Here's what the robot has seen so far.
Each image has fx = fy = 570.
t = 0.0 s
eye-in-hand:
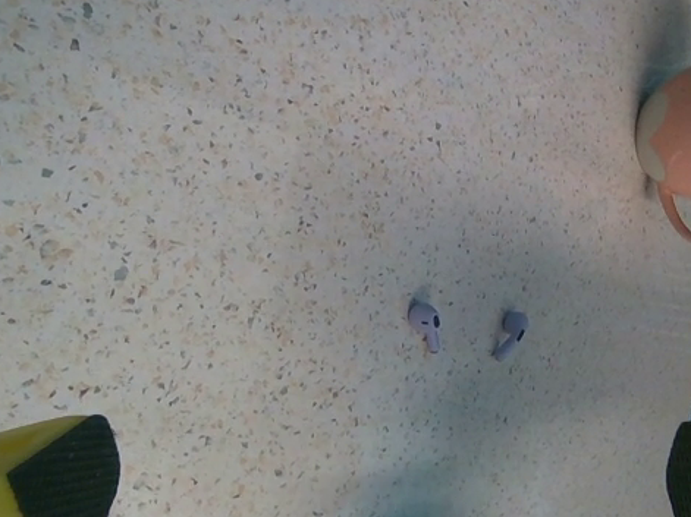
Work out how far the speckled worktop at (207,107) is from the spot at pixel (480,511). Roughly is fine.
0.29 metres
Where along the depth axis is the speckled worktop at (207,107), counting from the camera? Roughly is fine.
0.21 metres
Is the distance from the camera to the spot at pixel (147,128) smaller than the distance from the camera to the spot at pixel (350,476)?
Yep
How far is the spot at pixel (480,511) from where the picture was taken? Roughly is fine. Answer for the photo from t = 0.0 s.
0.35 metres
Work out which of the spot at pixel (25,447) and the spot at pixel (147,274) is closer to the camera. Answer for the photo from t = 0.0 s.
The spot at pixel (25,447)
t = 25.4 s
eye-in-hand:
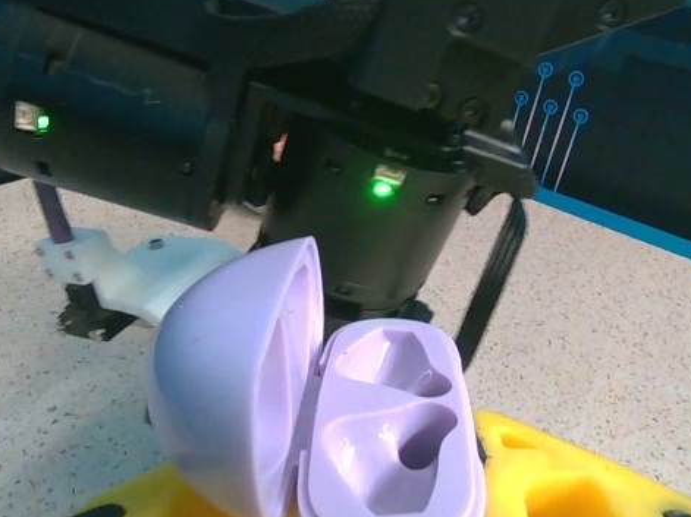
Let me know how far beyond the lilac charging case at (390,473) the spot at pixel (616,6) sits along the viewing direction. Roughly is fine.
0.05 metres
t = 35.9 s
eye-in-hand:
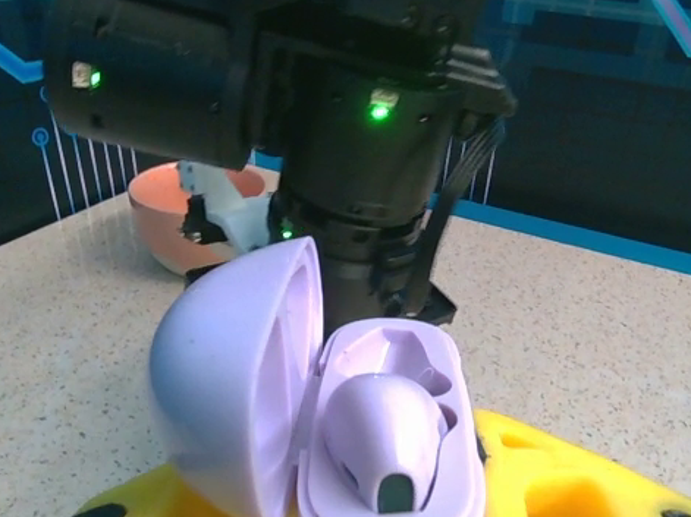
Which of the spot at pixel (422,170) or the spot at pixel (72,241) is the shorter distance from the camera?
The spot at pixel (422,170)
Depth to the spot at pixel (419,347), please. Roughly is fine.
0.09 metres
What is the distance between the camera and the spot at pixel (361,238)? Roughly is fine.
0.19 metres
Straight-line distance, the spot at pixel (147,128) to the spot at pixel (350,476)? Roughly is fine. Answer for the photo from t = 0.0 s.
0.18 metres
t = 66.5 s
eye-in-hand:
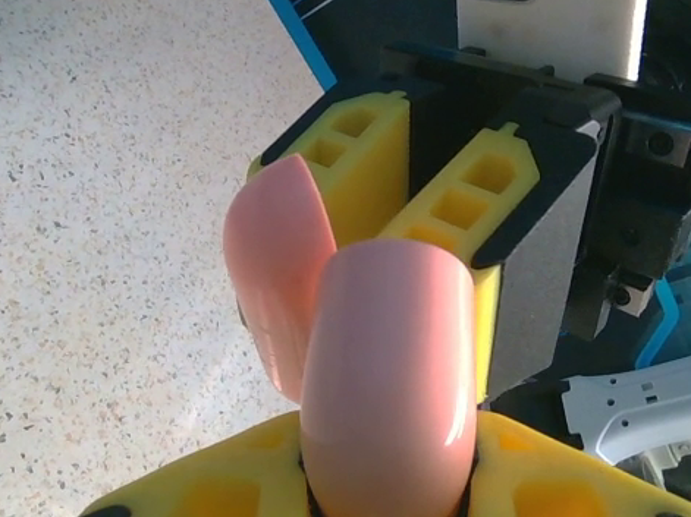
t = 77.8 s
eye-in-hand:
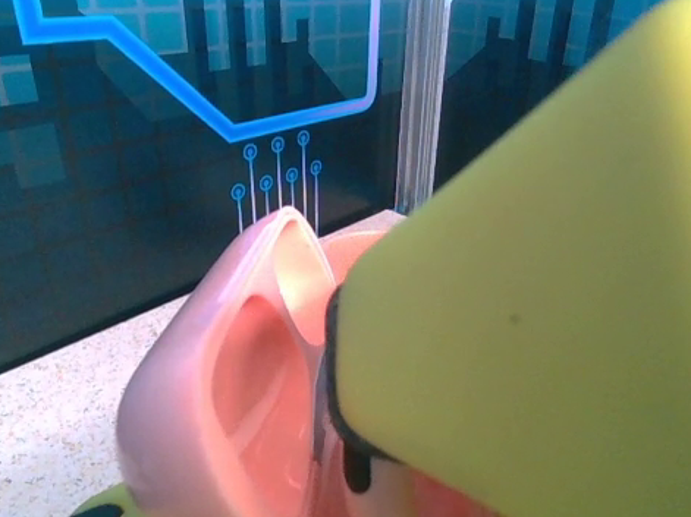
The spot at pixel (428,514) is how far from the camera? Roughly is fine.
0.06 metres
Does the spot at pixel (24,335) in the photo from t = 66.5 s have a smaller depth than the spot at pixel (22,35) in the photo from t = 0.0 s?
Nope
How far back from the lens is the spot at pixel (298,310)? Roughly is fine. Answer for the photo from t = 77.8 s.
0.09 metres
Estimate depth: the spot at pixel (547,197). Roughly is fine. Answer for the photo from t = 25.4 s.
0.67 metres
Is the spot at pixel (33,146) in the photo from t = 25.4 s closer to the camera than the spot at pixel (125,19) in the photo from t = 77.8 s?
Yep
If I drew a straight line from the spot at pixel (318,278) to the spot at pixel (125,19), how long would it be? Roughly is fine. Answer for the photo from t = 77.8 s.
0.44 metres
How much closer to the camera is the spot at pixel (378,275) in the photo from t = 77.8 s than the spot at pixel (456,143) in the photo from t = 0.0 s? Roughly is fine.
0.26 metres
